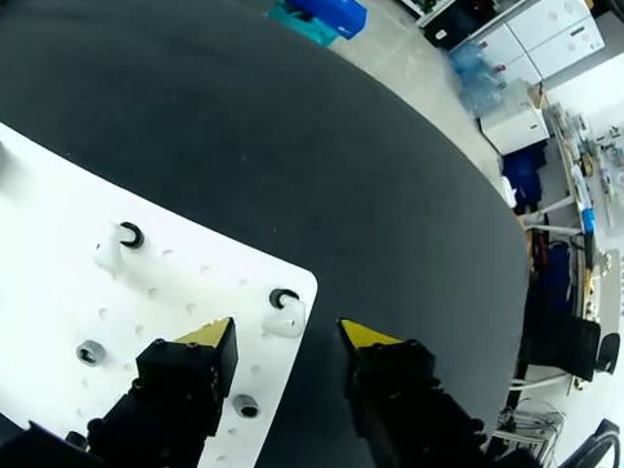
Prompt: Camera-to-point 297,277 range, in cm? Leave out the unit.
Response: 14.4

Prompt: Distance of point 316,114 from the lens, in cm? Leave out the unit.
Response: 18.2

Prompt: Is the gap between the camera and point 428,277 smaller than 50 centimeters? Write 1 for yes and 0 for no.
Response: 1

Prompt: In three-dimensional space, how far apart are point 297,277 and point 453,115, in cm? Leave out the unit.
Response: 225.4

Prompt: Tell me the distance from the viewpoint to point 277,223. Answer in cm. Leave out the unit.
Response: 15.4

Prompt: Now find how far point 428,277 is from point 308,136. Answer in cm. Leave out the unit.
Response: 14.6

